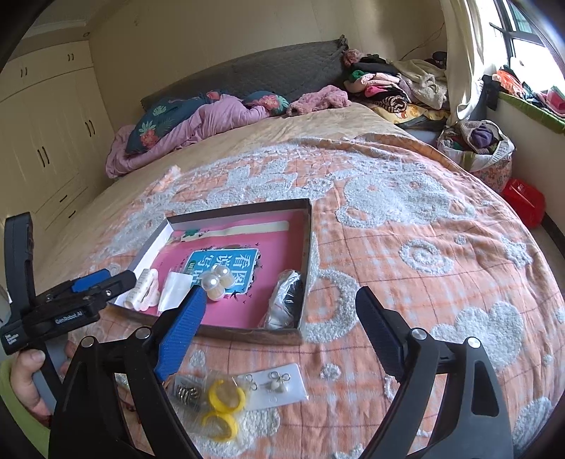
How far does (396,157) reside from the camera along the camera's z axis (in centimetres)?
47.4

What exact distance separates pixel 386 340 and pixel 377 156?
54.4cm

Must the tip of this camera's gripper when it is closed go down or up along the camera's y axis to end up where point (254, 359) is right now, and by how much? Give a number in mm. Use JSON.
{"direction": "down", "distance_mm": 97}

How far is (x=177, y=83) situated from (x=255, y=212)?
2196mm

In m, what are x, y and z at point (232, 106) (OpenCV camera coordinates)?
(-0.330, -0.861, 1.288)

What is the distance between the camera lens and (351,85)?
4.539ft

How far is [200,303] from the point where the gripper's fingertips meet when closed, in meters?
0.050

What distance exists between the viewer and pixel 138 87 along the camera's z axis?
1.694 m

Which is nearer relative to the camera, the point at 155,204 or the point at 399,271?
the point at 399,271

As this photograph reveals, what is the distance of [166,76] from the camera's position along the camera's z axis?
165.8 centimetres

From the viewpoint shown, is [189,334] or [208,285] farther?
[208,285]

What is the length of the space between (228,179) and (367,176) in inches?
14.49

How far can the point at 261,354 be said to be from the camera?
201mm

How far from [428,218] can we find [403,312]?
0.182 meters

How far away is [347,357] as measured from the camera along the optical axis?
0.574 ft

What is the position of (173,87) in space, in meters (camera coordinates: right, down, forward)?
(-1.092, -1.474, 1.652)

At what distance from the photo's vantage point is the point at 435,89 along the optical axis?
0.949 metres

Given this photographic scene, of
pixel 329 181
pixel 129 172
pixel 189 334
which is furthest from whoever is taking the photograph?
pixel 129 172

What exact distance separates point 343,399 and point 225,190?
505 mm

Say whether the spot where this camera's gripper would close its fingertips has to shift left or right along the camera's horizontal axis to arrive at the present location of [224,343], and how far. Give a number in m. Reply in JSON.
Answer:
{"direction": "left", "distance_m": 0.064}

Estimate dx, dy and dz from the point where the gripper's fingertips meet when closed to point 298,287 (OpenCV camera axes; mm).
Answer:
(17, 22, 91)

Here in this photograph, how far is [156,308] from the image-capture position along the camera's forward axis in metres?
0.272

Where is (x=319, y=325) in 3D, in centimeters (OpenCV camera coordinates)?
(4.1, 10.0, 21.4)

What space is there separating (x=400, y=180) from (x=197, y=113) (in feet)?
4.613

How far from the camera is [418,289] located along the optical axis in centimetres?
20.5

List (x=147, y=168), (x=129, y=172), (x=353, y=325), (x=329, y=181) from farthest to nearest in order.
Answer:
(x=129, y=172), (x=147, y=168), (x=329, y=181), (x=353, y=325)

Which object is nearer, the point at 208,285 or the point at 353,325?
the point at 353,325
